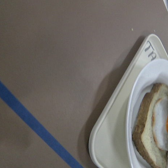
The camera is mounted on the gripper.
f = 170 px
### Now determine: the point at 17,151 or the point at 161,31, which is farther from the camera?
the point at 161,31

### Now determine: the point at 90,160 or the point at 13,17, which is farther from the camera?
the point at 90,160

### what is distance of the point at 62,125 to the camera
198 millimeters

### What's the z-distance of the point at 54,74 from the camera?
197 millimeters

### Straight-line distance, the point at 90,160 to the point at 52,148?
61 millimeters

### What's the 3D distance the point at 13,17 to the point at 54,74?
69 millimeters

